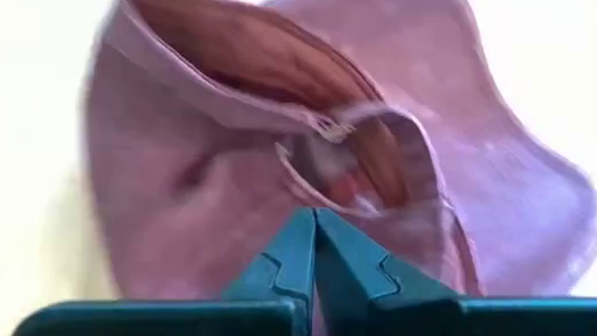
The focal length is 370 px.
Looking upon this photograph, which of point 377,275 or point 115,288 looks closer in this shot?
point 377,275

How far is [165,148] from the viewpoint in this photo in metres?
0.147

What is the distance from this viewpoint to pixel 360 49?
188 mm

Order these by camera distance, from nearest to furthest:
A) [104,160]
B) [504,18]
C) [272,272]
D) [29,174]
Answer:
[272,272] < [104,160] < [29,174] < [504,18]

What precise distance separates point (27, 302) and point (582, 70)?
0.328 m

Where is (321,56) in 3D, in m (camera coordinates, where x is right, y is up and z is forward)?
(0.009, 0.045, 0.150)

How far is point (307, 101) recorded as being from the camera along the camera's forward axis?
0.159 metres

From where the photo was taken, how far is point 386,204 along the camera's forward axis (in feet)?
0.535

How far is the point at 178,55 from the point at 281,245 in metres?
0.089

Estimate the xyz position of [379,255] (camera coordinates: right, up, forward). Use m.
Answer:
(0.016, -0.018, 0.075)

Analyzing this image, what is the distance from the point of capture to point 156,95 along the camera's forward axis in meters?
0.139

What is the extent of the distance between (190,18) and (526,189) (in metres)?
0.179

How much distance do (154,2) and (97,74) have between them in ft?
0.121

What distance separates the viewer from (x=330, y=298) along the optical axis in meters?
0.084

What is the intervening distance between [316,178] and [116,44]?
0.093 m

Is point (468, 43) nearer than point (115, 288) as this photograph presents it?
No

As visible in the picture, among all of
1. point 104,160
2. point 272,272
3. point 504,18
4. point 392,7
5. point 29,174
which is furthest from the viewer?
point 504,18

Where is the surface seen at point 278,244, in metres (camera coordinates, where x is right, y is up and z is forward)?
(-0.004, -0.016, 0.079)

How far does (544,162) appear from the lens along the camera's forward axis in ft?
0.664

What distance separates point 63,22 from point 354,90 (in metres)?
0.164

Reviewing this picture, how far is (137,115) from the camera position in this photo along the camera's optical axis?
0.141 metres

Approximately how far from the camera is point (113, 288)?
0.155m

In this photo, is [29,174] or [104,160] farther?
[29,174]
